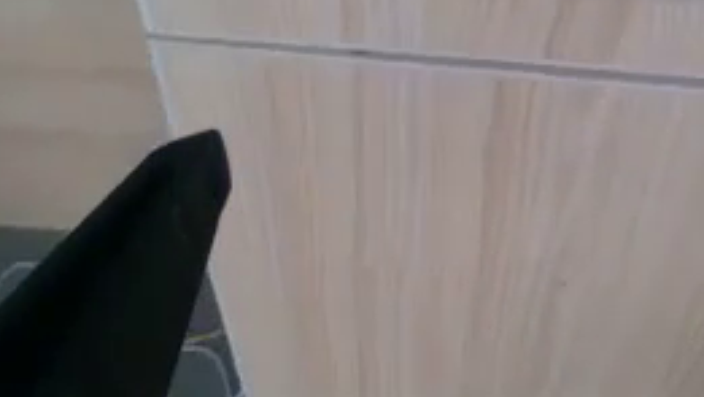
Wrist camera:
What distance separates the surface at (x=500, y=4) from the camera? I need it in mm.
404 mm
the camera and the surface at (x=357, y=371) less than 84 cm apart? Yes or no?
Yes
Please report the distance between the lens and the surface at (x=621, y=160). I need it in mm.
464 mm
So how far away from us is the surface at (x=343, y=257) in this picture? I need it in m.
0.570 m
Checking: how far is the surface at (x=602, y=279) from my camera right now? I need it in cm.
54.3 cm
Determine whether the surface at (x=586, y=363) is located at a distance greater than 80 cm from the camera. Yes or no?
No
